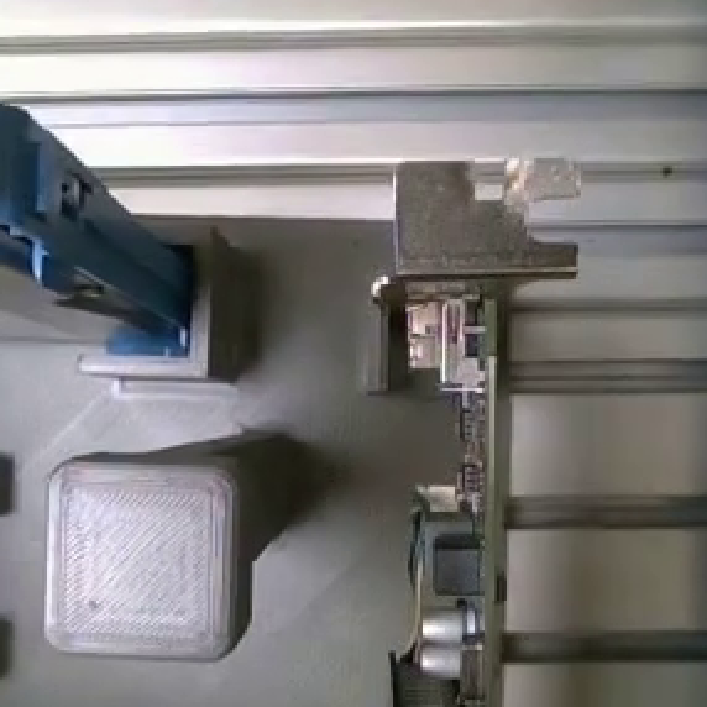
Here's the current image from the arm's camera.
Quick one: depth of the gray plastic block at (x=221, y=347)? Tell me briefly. The gray plastic block at (x=221, y=347) appears at a camera distance of 24.6 cm.
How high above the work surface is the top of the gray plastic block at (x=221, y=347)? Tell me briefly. The top of the gray plastic block at (x=221, y=347) is 4.6 cm above the work surface.
